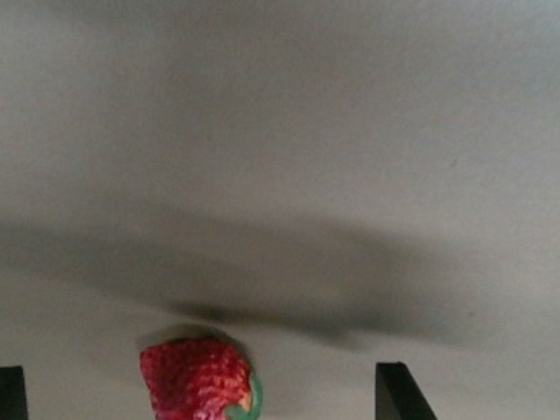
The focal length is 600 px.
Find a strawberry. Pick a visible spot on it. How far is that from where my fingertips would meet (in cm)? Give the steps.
Where the fingertips would meet: pixel (202, 377), depth ≈ 16.4 cm
Strawberry: pixel (204, 393), depth ≈ 16.4 cm
Ahead = object depth − fingertip depth = 16.4 − 16.4 = 0.0 cm
Right of the fingertips ≈ 0.1 cm
Down from the fingertips ≈ 0.5 cm
Total distance = √(ahead² + right² + down²) = √(0.0² + 0.1² + 0.5²) = 0.5 cm
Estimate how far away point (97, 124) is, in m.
0.161
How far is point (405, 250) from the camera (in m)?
0.162
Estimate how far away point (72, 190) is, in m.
0.171
